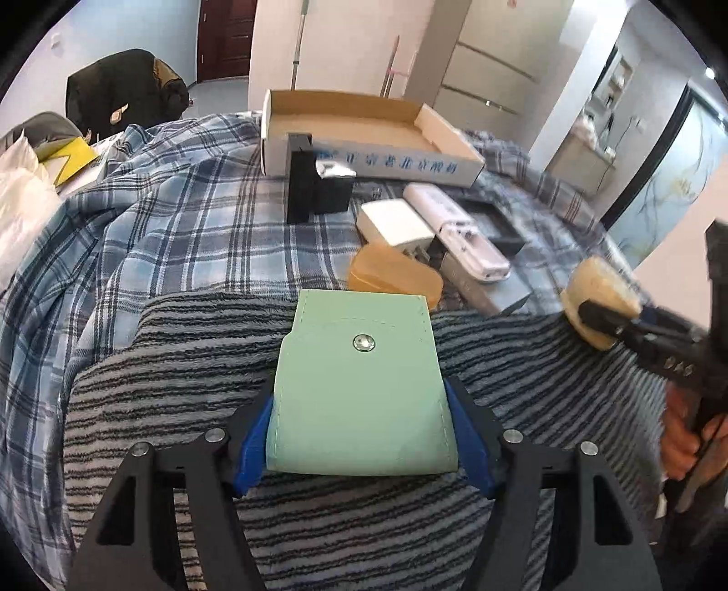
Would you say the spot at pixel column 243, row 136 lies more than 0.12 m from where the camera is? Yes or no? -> Yes.
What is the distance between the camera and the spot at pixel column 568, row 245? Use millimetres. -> 302 mm.
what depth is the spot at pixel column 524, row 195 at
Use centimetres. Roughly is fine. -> 36 cm.
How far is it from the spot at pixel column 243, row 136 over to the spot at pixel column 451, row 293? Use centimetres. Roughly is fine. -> 30 cm.
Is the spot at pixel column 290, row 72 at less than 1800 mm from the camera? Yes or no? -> Yes.
